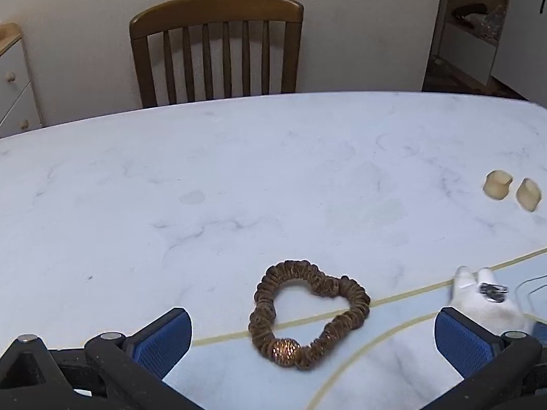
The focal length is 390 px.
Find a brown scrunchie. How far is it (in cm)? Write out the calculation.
Position in the image: (353, 314)
Edge pixels: (253, 298), (348, 335)
Size in the image = sqrt((348 - 253)**2 + (335 - 298)**2) = 102 px
Actual size ~ 6.1 cm
Distance from the camera = focal length * actual size / size in the image = 390 * 6.1 / 102 = 23.3 cm
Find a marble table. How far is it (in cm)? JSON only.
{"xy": [266, 165], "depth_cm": 34.0}
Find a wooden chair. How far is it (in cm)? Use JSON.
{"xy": [217, 9], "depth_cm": 84.5}
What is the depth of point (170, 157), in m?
0.340
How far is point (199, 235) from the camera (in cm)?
27.2
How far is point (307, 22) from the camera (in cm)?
102.3
